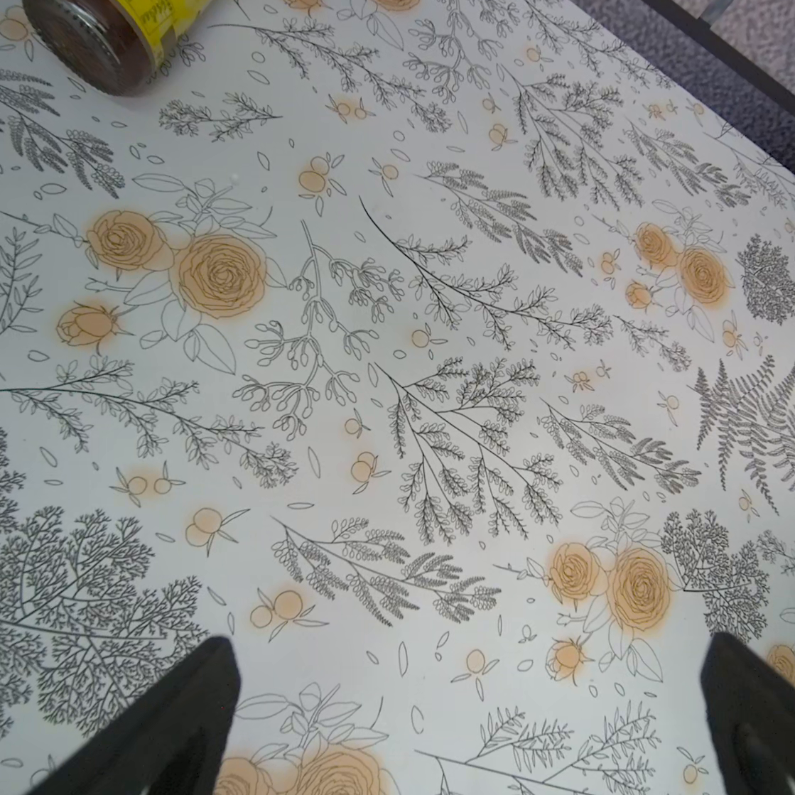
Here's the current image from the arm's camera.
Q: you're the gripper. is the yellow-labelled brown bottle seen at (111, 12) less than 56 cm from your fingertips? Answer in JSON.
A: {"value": true}
